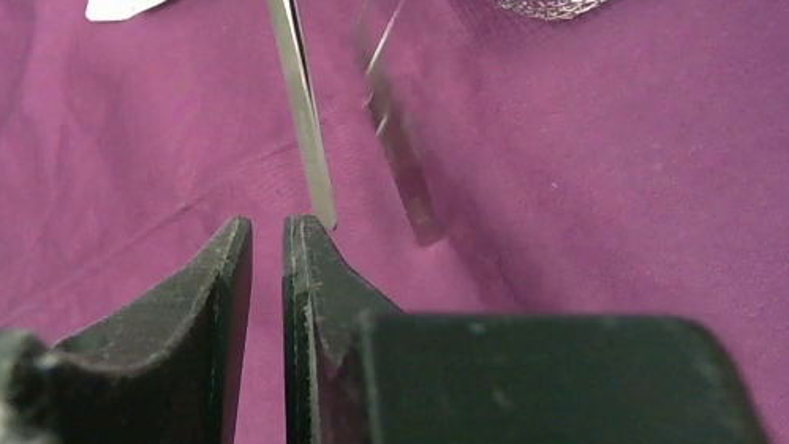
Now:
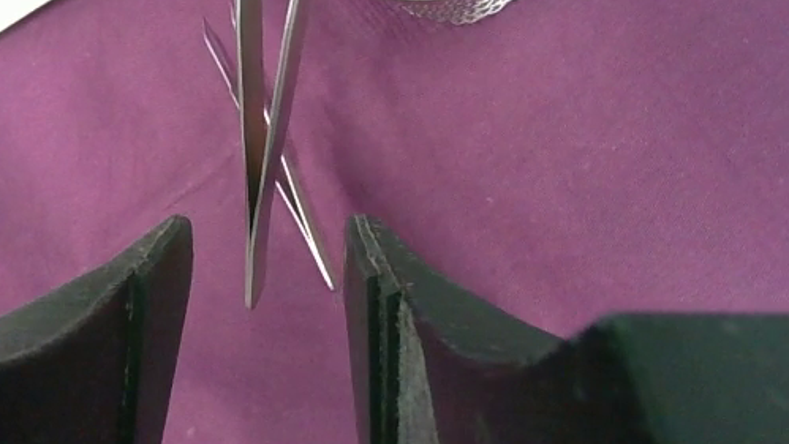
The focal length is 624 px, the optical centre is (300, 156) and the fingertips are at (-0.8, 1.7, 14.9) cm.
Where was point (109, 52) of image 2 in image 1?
[241, 28]
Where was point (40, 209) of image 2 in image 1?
[158, 151]
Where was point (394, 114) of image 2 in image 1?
[475, 96]
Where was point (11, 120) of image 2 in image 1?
[152, 77]
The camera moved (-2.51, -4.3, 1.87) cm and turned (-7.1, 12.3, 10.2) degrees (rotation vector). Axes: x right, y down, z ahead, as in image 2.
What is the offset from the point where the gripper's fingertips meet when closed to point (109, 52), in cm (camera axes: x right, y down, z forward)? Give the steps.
Same point in image 1: (241, 28)
Lens distortion: small
With the camera's turn undone = (241, 28) rotated by (7.1, -12.3, -10.2) degrees = (65, -37)
Disparity in y = -37 - 52 = -89 px
Pixels from centre = -37 - 156 = -193 px
Depth = (focal length · move down - pixels from centre · move ahead) / disparity = (624 · (-4.3) - (-193) · 1.87) / (-89) = (-2683.2 - (-360.91)) / (-89) = -2322.29 / (-89) = 26.1 cm
Right of the camera = (x - centre x) · depth / focal length = (109 - 300) · 26.1 / 624 = -8.0 cm
Down from the camera = (y - centre y) · depth / focal length = (52 - 156) · 26.1 / 624 = -4.4 cm
From the fingertips = (right, down, depth) - fingertips = (-8.0, -4.4, 26.1) - (-0.8, 1.7, 14.9) = (-7.2, -6.1, 11.2) cm
If I closed now, would that point be between the fingertips? no
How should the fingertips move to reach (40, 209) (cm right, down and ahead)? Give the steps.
Same point in image 1: (158, 151)
Lens distortion: small
With the camera's turn undone = (158, 151) rotated by (7.1, -12.3, -10.2) degrees = (1, 110)
Disparity in y = 110 - 209 = -99 px
Pixels from centre = 110 - 156 = -46 px
Depth = (focal length · move down - pixels from centre · move ahead) / disparity = (624 · (-4.3) - (-46) · 1.87) / (-99) = (-2683.2 - (-86.02)) / (-99) = -2597.18 / (-99) = 26.2 cm
Right of the camera = (x - centre x) · depth / focal length = (40 - 300) · 26.2 / 624 = -10.9 cm
Down from the camera = (y - centre y) · depth / focal length = (209 - 156) · 26.2 / 624 = 2.2 cm
From the fingertips = (right, down, depth) - fingertips = (-10.9, 2.2, 26.2) - (-0.8, 1.7, 14.9) = (-10.1, 0.5, 11.3) cm
If I closed now, would that point be between the fingertips? no
